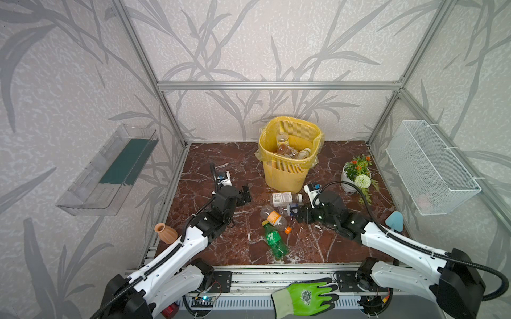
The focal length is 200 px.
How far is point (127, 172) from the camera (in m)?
0.626
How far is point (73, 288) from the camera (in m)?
0.573
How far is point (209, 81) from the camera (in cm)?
96.0
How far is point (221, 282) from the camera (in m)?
0.745
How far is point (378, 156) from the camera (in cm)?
119.9
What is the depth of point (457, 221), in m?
0.704
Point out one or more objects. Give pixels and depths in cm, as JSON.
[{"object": "orange white milk tea bottle", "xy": [304, 154], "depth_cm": 92.9}, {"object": "green circuit board", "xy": [208, 300], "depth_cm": 71.2}, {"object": "green black work glove", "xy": [304, 298], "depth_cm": 70.5}, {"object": "white wire mesh basket", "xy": [432, 182], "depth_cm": 78.9}, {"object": "yellow slatted waste bin", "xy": [284, 173], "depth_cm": 84.3}, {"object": "yellow plastic bin liner", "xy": [294, 139], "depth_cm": 99.9}]
